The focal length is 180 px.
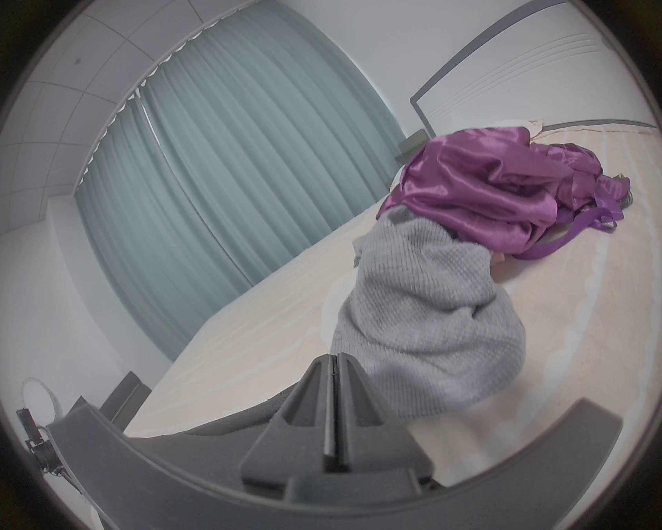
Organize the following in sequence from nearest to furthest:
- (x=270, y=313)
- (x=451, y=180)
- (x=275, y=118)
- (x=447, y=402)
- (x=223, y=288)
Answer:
(x=447, y=402) → (x=451, y=180) → (x=270, y=313) → (x=275, y=118) → (x=223, y=288)

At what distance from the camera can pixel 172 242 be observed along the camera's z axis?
4.053 ft

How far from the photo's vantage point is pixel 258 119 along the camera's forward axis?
103.7 centimetres

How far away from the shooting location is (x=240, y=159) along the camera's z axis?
1.11 meters

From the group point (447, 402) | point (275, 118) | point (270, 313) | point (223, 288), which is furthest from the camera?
point (223, 288)

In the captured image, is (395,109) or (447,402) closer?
(447,402)

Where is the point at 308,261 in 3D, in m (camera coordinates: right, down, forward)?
(-0.096, -0.012, 0.741)

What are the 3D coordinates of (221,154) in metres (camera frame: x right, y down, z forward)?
(-0.825, -0.823, 1.081)

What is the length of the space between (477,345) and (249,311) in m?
0.68

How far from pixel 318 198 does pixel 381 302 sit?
125.8 cm

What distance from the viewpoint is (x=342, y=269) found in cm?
42.7

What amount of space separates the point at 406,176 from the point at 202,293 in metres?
1.78

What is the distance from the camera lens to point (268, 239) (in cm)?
129.8

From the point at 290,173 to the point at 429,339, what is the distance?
4.415ft

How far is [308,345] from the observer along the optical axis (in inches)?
9.59

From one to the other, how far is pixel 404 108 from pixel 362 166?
1.840 feet

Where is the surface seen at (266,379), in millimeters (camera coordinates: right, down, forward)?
(-97, 169, 227)

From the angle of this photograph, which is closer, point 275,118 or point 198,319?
point 275,118

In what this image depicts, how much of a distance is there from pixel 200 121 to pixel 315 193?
1.15 metres

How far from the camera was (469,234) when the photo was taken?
0.345 ft

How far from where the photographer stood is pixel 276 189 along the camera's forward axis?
1210mm

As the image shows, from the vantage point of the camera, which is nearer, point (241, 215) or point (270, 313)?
point (270, 313)

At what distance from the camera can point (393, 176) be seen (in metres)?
1.33
